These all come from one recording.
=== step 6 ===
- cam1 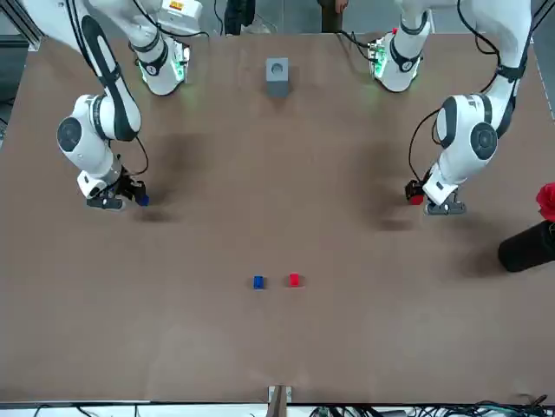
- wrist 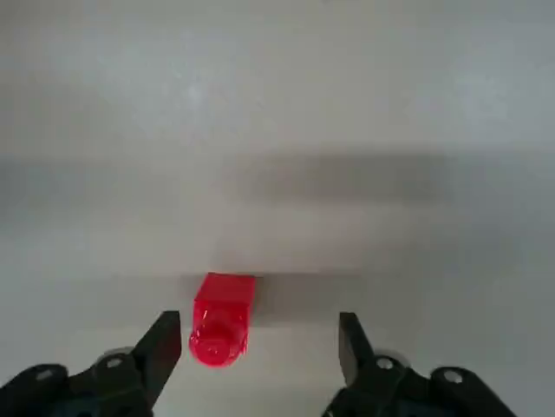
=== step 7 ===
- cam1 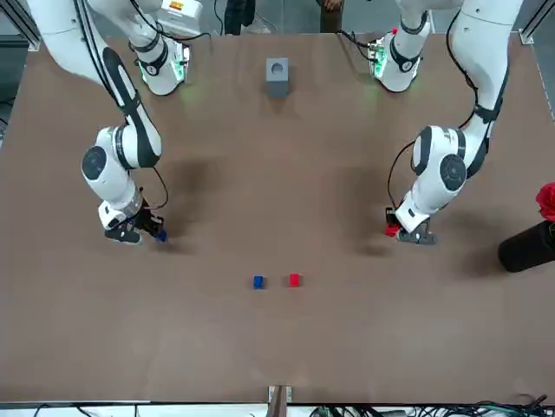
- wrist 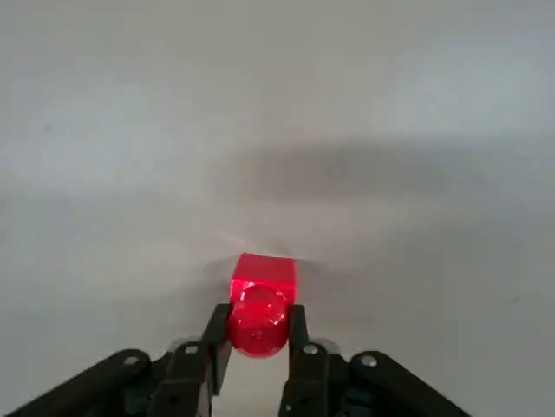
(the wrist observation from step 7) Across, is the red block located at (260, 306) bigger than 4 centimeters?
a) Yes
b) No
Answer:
b)
